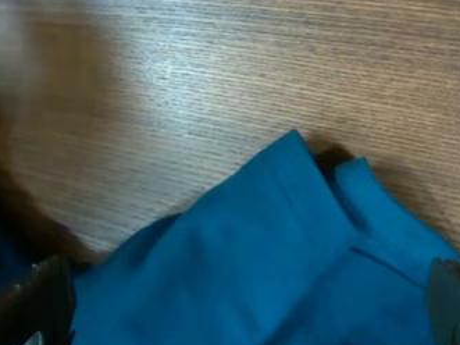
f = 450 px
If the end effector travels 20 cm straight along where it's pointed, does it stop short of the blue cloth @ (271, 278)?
no
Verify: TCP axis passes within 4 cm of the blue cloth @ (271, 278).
no
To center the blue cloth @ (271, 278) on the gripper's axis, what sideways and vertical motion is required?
right 0.5 cm, then down 7.4 cm
